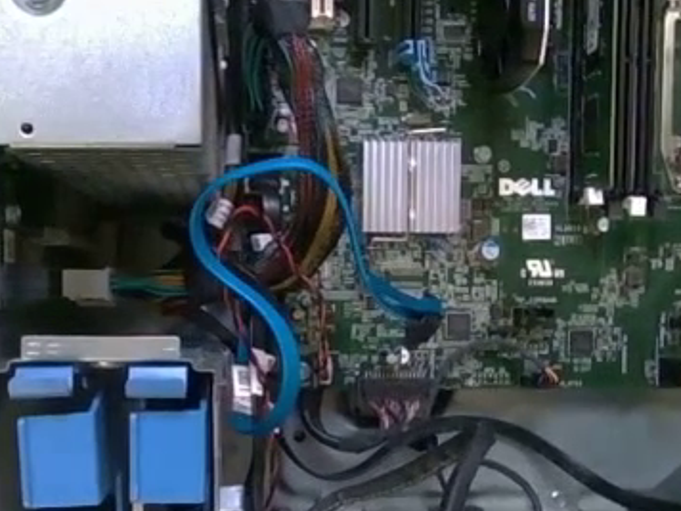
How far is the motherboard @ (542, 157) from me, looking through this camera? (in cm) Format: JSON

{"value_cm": 36.6}

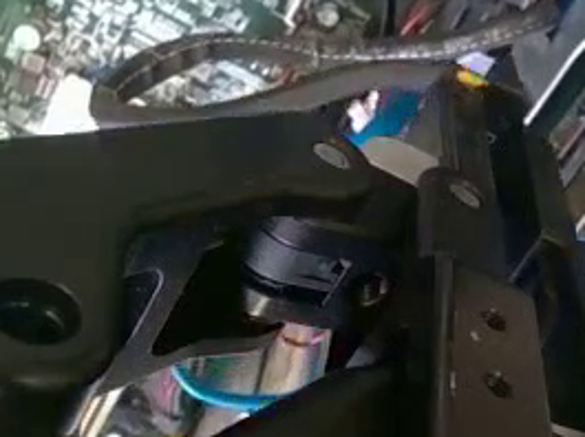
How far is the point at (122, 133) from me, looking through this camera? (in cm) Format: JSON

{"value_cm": 10.1}

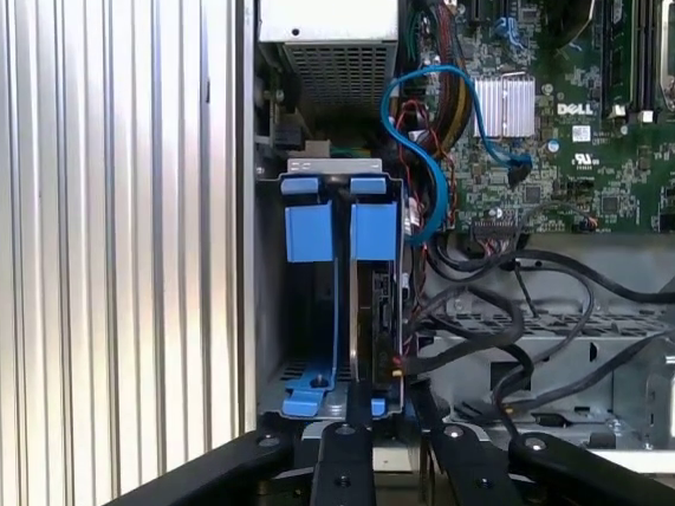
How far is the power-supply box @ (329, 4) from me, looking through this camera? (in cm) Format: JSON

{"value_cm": 20.8}

